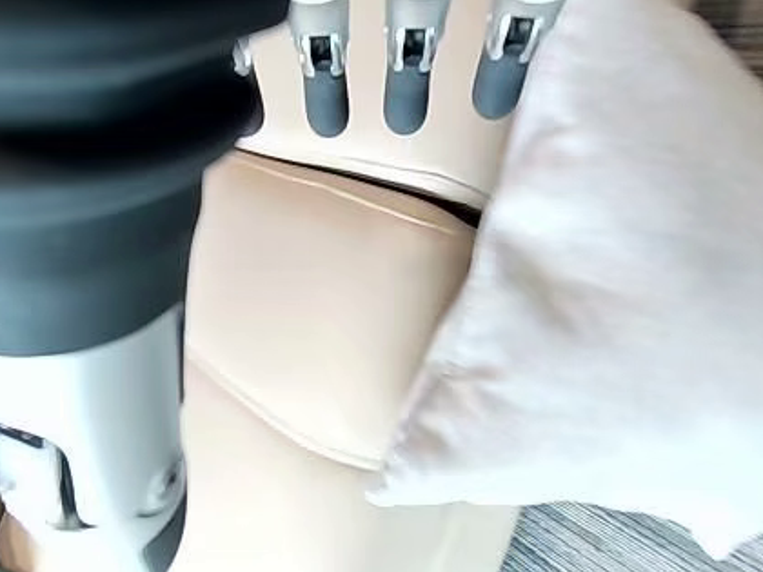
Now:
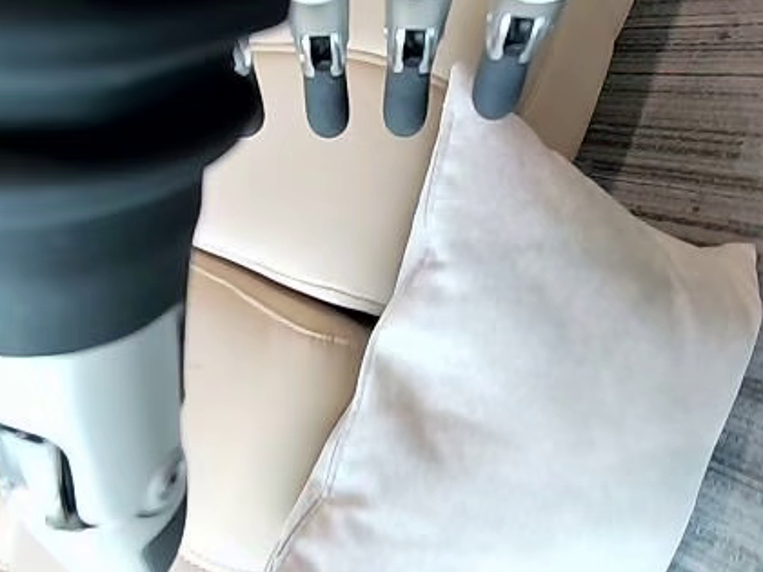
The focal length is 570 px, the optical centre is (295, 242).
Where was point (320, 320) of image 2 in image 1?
[421, 210]
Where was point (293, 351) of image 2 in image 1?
[400, 242]
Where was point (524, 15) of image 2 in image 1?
on the gripper
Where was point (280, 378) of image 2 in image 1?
[388, 268]
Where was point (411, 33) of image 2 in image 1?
on the gripper
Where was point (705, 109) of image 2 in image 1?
out of view
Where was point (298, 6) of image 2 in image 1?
on the gripper
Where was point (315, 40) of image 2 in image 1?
on the gripper
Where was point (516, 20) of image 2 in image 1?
on the gripper
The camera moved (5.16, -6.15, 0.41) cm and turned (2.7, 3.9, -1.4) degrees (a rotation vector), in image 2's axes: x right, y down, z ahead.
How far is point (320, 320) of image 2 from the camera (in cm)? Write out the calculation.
Match in image 1: (421, 210)
Lens distortion: small
Without the rotation = (421, 210) rotated by (-2.7, -3.9, 1.4) degrees = (381, 240)
Parallax in y = 240 − 320 = -80 px
Pixels from centre = 240 − 242 = -2 px
Depth = (focal length × move down − pixels from centre × move ahead) ÷ parallax = (570 × (-6.15) − (-2) × 0.41) ÷ (-80) = (-3505.5 − (-0.82)) ÷ (-80) = -3504.68 ÷ (-80) = 43.8 cm
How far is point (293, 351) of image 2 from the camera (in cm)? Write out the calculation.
Match in image 1: (400, 242)
Lens distortion: small
Without the rotation = (400, 242) rotated by (-2.7, -3.9, 1.4) degrees = (360, 271)
Parallax in y = 271 − 351 = -80 px
Pixels from centre = 271 − 242 = 29 px
Depth = (focal length × move down − pixels from centre × move ahead) ÷ parallax = (570 × (-6.15) − 29 × 0.41) ÷ (-80) = (-3505.5 − 11.89) ÷ (-80) = -3517.39 ÷ (-80) = 44.0 cm
